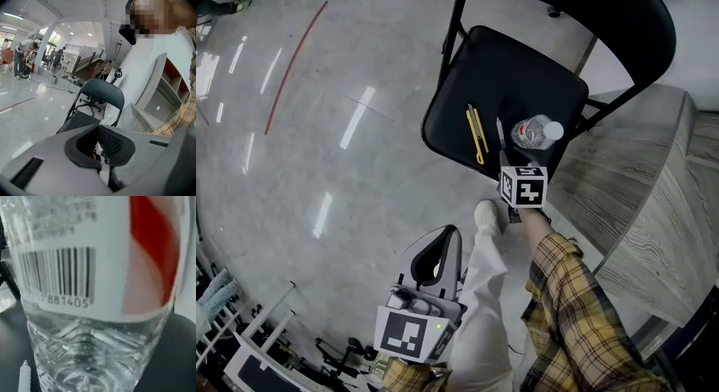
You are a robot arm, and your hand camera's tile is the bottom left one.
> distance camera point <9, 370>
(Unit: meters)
0.128
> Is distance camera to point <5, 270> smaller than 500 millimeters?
Yes.
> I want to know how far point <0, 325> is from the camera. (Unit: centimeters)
21.2
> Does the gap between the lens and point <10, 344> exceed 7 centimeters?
Yes.
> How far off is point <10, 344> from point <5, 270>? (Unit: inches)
8.0
